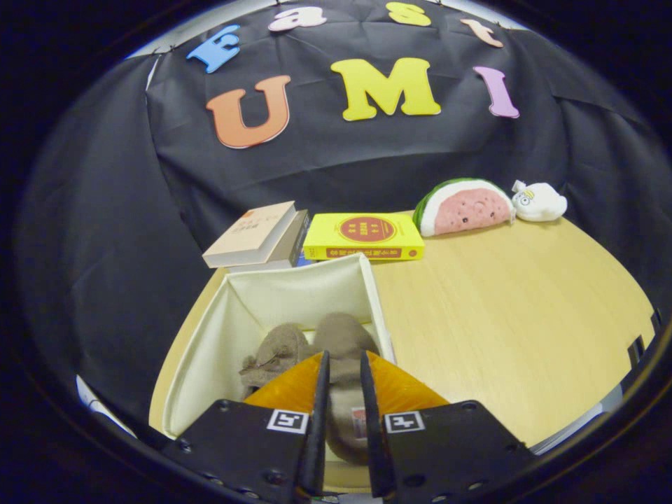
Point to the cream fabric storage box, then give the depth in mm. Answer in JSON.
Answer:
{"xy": [215, 336], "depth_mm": 227}

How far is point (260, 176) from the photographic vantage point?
773 mm

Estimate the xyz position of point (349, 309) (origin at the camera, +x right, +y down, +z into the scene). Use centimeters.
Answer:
(1.8, 9.2, 30.4)

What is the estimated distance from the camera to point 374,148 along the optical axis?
709mm

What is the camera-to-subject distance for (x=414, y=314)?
34.0 centimetres

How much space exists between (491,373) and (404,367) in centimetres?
12.6

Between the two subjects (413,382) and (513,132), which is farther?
(513,132)

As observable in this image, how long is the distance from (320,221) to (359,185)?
0.31 meters

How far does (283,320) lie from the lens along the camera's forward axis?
0.33m

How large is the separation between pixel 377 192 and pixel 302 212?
0.30 meters

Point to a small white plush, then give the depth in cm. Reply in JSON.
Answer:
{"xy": [539, 201], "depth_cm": 43.0}

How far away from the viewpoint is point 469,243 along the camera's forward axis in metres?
0.50

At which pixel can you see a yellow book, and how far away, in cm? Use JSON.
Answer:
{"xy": [364, 236], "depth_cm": 49.4}

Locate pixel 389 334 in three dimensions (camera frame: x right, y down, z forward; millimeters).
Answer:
(80, 144, 316)

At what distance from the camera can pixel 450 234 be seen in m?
0.55

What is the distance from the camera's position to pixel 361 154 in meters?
0.72

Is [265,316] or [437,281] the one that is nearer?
[265,316]

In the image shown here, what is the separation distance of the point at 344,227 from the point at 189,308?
83.6 cm

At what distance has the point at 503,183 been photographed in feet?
2.35

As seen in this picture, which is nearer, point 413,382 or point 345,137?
point 413,382

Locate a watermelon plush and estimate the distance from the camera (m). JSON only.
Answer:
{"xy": [464, 206], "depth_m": 0.479}
